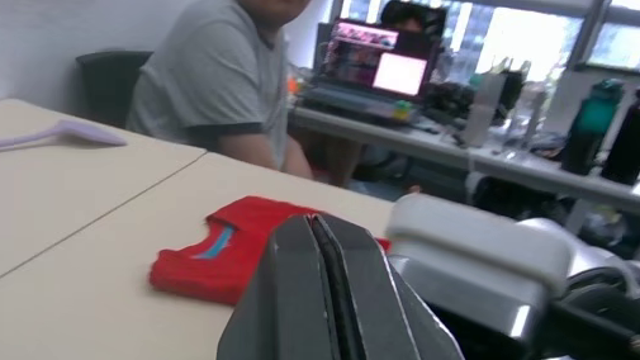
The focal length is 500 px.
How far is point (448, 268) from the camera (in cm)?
12.5
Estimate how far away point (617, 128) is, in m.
1.084
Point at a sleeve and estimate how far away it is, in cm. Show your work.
Position in the image: (216, 72)
Opposite edges: (208, 24), (225, 134)
Size in the image = √((225 − 208)² + (134 − 24)²) = 111 px
Real size ≈ 21.3 cm
Distance from the camera = focal length × real size ÷ size in the image = 500 × 21.3 ÷ 111 = 95.9 cm
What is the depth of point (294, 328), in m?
0.064
